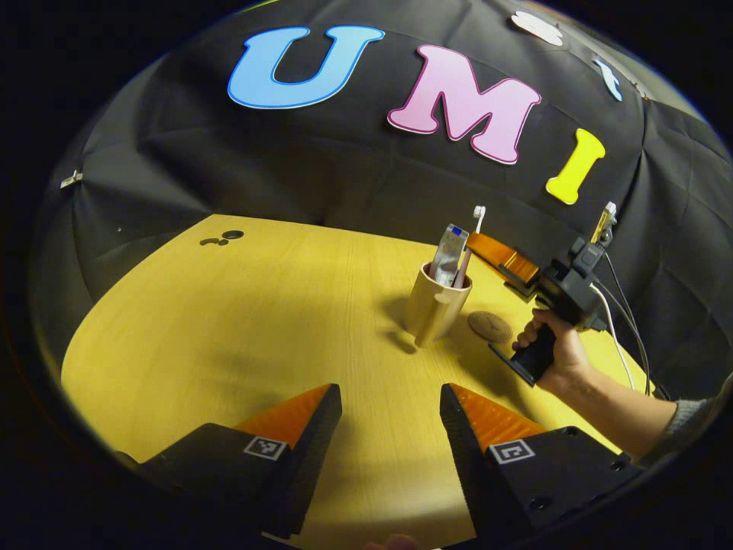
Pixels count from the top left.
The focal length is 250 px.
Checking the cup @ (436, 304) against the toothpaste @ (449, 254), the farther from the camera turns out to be the toothpaste.
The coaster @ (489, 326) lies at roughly 15.3 inches from the camera.
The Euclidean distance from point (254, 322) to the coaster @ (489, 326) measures 15.2 inches.
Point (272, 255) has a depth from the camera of 18.7 inches.
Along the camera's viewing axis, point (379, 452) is 7.0 inches out.
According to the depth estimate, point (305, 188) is 22.1 inches from the camera.
